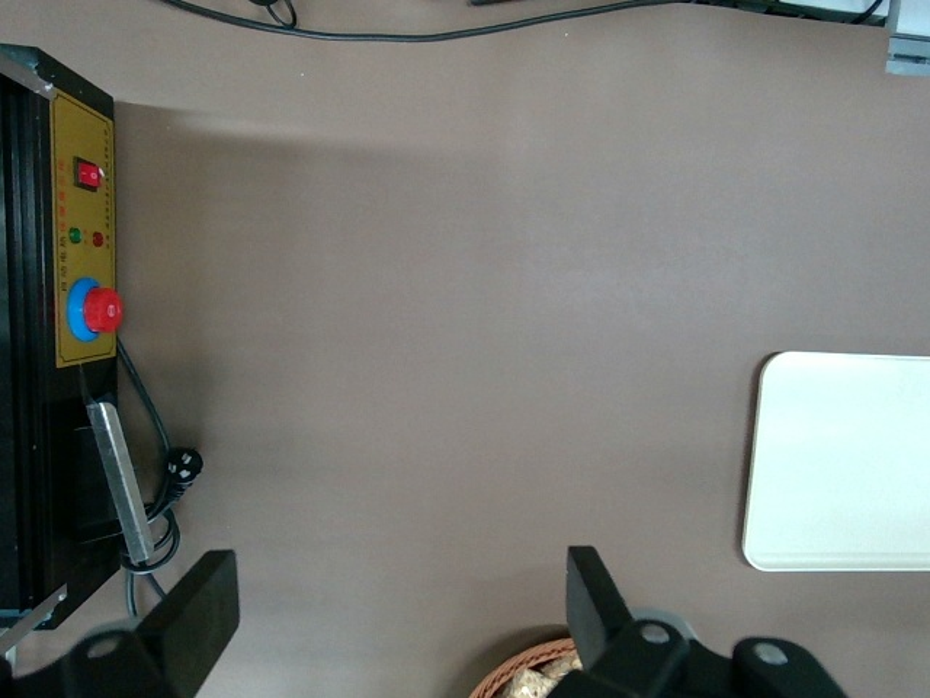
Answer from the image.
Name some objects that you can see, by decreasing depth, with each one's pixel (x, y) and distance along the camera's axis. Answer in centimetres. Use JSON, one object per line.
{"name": "white tray", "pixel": [840, 468], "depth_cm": 65.4}
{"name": "brown wicker basket", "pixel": [536, 656], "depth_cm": 60.5}

